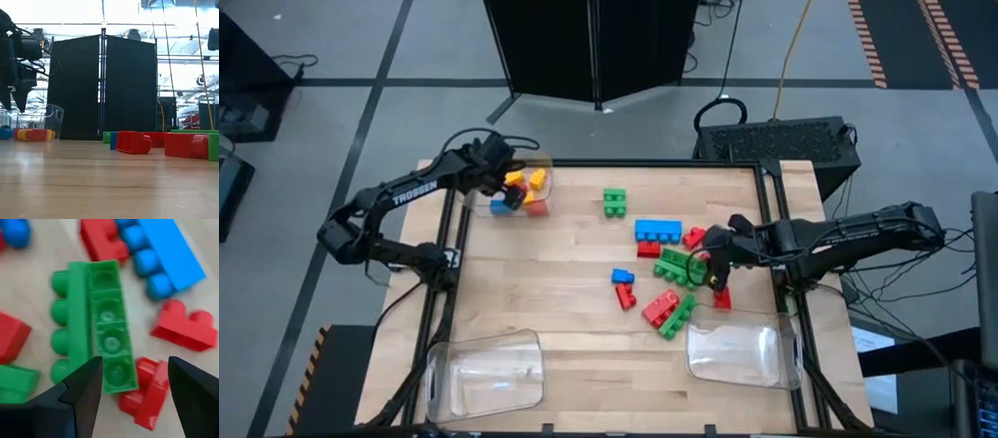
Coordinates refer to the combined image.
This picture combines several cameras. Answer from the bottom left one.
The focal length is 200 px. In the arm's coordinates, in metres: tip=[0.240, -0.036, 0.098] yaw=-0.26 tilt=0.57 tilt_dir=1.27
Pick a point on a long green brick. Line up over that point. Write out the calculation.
Long green brick: pixel (104, 325)
Going straight down, the gripper lands at: (126, 366)
Offset right in the picture ≈ -0.021 m
Offset up in the picture ≈ 0.038 m
Picture right, in the arm's axes = (cos(yaw), sin(yaw)) = (cos(-0.26), sin(-0.26)) = (0.966, -0.257)
Picture up, in the arm's axes = (-sin(yaw), cos(yaw)) = (0.257, 0.966)
Move = offset right × picture right + offset up × picture up = -0.021 × (0.966, -0.257) + 0.038 × (0.257, 0.966) = (-0.011, 0.042) m
New position = tip + move = (0.240, -0.036) + (-0.011, 0.042) = (0.229, 0.006) m
Length of the move = √((-0.011)² + 0.042²) = 0.043 m
Already lined up (within 0.02 m)? 0.043 ≥ 0.02, so no
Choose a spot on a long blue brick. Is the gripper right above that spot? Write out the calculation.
Long blue brick: pixel (164, 255)
Going straight down, the gripper lands at: (126, 366)
Offset right in the picture ≈ 0.043 m
Offset up in the picture ≈ 0.118 m
Picture right, in the arm's axes = (cos(yaw), sin(yaw)) = (cos(-0.26), sin(-0.26)) = (0.966, -0.257)
Picture up, in the arm's axes = (-sin(yaw), cos(yaw)) = (0.257, 0.966)
Move = offset right × picture right + offset up × picture up = 0.043 × (0.966, -0.257) + 0.118 × (0.257, 0.966) = (0.072, 0.103) m
New position = tip + move = (0.240, -0.036) + (0.072, 0.103) = (0.312, 0.067) m
Length of the move = √(0.072² + 0.103²) = 0.126 m
Lined up (within 0.02 m)? 0.126 ≥ 0.02, so no
